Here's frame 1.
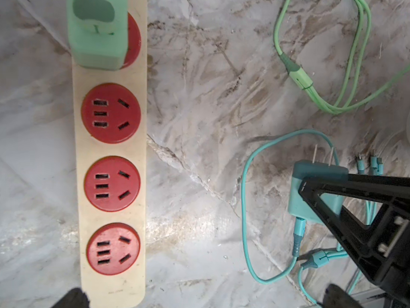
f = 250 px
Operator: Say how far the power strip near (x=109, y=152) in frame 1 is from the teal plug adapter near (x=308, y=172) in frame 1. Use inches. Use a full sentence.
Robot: Measured point to point, the power strip near (x=109, y=152) in frame 1 and the teal plug adapter near (x=308, y=172) in frame 1 are 6.2 inches apart.
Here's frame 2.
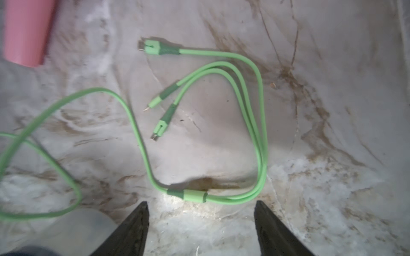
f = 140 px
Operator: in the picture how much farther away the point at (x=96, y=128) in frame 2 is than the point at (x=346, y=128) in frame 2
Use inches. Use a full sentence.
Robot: Subtracting the depth of the point at (x=346, y=128) in frame 2 from that of the point at (x=96, y=128) in frame 2 gives 1.0 inches.
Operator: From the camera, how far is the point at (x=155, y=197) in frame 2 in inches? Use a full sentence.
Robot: The camera is separated from the point at (x=155, y=197) in frame 2 by 6.1 inches.
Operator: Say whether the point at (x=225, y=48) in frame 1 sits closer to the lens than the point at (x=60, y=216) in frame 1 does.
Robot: No.
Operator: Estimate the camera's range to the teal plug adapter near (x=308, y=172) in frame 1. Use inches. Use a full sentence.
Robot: The camera depth at the teal plug adapter near (x=308, y=172) in frame 1 is 8.3 inches.
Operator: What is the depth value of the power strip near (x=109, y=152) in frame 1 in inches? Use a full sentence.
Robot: The camera sees the power strip near (x=109, y=152) in frame 1 at a depth of 6.6 inches.
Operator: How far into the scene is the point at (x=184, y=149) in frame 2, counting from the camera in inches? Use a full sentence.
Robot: From the lens, the point at (x=184, y=149) in frame 2 is about 5.7 inches away.
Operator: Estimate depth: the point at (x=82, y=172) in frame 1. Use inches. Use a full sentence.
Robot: The estimated depth of the point at (x=82, y=172) in frame 1 from the camera is 6.4 inches.
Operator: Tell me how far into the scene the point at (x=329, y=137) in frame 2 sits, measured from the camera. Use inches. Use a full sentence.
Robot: The image puts the point at (x=329, y=137) in frame 2 at a depth of 5.0 inches.
